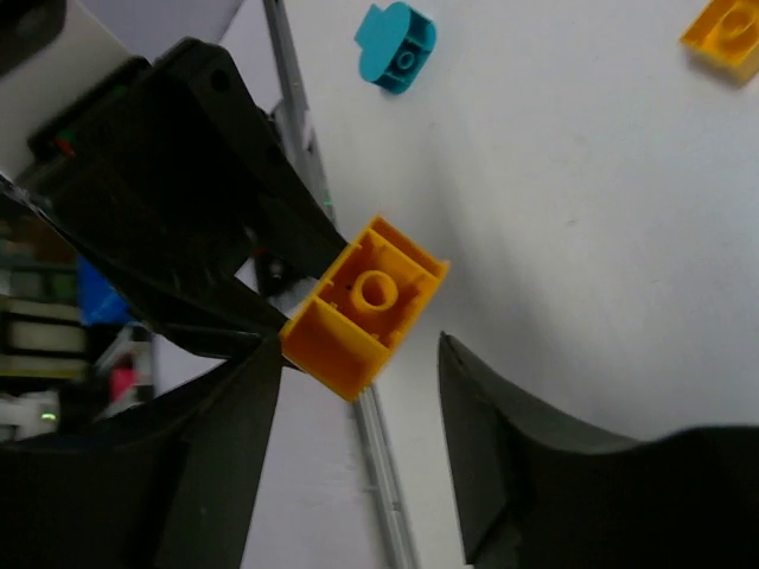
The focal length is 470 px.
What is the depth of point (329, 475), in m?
0.44
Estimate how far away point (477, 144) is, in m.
0.33
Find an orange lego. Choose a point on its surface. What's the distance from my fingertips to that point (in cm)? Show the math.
Where the fingertips would meet: pixel (360, 343), depth ~ 14.9 cm
Orange lego: pixel (349, 326), depth ~ 14.6 cm
Forward = object depth - fingertip depth = 14.6 - 14.9 = -0.3 cm
Right of the fingertips ~ -0.3 cm
Down from the fingertips ~ -0.6 cm
Distance = sqrt(forward**2 + right**2 + down**2) = sqrt((-0.3)**2 + (-0.3)**2 + (-0.6)**2) = 0.7 cm
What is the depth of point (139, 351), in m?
0.82
